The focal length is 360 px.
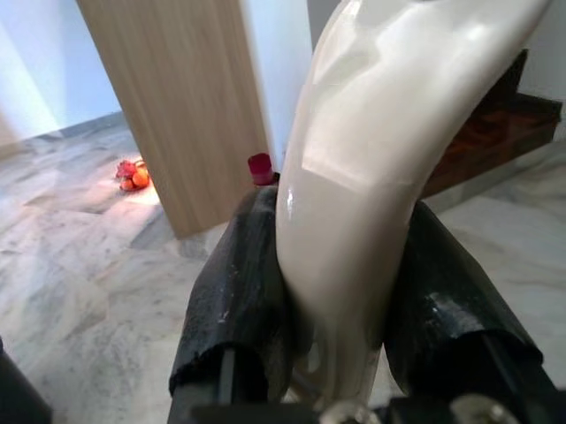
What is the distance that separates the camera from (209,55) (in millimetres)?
1098

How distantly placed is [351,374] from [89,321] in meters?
1.249

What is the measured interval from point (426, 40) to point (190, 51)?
1.128 metres

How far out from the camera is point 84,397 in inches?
35.52

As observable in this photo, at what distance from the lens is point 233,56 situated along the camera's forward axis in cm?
112.9

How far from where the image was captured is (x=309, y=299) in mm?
62

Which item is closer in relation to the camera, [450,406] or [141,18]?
[450,406]

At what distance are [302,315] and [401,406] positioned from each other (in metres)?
0.041

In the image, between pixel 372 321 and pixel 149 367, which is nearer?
pixel 372 321

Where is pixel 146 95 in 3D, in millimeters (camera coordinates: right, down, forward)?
(-420, -340, 1086)

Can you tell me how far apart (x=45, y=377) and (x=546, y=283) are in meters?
1.352

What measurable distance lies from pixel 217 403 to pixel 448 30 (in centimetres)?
9.6

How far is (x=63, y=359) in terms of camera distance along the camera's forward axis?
3.283 ft

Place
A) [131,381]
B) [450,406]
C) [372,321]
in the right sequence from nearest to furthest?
[372,321] < [450,406] < [131,381]

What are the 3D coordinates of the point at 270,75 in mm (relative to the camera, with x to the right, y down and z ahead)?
(-41, -384, 1040)

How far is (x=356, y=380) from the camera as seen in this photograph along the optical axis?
72 mm

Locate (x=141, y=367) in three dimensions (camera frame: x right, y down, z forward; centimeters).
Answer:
(-38.1, 42.5, 94.7)

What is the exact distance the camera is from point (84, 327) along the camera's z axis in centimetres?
108.6

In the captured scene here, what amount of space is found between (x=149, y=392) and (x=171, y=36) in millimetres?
966

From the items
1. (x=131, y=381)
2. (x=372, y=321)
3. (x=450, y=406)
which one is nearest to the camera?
(x=372, y=321)

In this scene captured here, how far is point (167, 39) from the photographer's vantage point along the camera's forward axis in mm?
1032

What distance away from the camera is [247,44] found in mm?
1115
